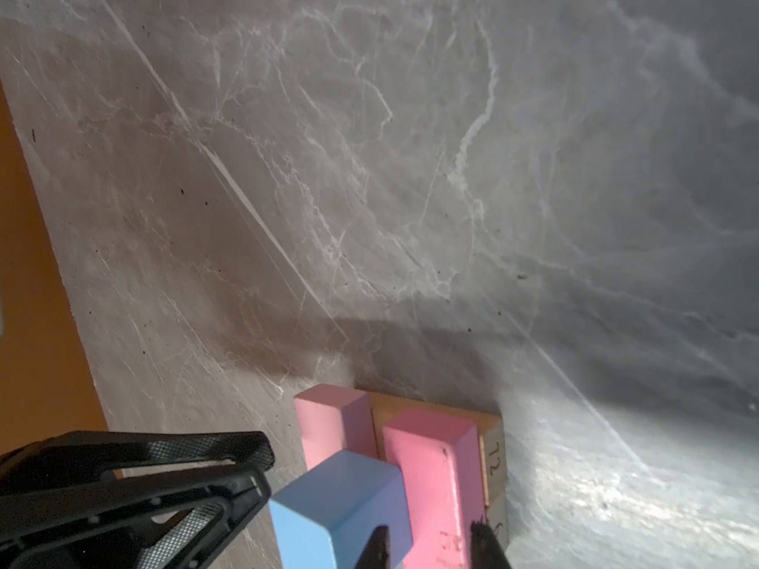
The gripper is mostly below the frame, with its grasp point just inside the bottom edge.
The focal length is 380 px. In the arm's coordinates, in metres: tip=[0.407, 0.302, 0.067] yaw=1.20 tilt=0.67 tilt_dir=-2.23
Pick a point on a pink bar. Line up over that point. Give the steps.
Pink bar: at (430, 443)
Spot straight below the gripper: (486, 480)
Error right in the image ≈ -0.014 m
Error up in the image ≈ 0.013 m
Image right, in the arm's axes = (cos(yaw), sin(yaw)) = (cos(1.20), sin(1.20)) = (0.362, 0.932)
Image up, in the arm's axes = (-sin(yaw), cos(yaw)) = (-0.932, 0.362)
Move = error right * image right + error up * image up = -0.014 * (0.362, 0.932) + 0.013 * (-0.932, 0.362) = (-0.017, -0.008) m
Target = tip + move = (0.407, 0.302) + (-0.017, -0.008) = (0.390, 0.294) m
Distance to move = sqrt((-0.017)^2 + (-0.008)^2) = 0.019 m
Lined up before the move (within 0.02 m)? 0.019 < 0.02, so yes
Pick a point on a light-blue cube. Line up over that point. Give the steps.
Light-blue cube: at (348, 497)
Spot straight below the gripper: (486, 480)
Error right in the image ≈ -0.030 m
Error up in the image ≈ -0.001 m
Image right, in the arm's axes = (cos(yaw), sin(yaw)) = (cos(1.20), sin(1.20)) = (0.362, 0.932)
Image up, in the arm's axes = (-sin(yaw), cos(yaw)) = (-0.932, 0.362)
Move = error right * image right + error up * image up = -0.030 * (0.362, 0.932) + (-0.001) * (-0.932, 0.362) = (-0.010, -0.028) m
Target = tip + move = (0.407, 0.302) + (-0.010, -0.028) = (0.397, 0.274) m
Distance to move = sqrt((-0.010)^2 + (-0.028)^2) = 0.030 m
Lined up before the move (within 0.02 m)? 0.030 >= 0.02, so no
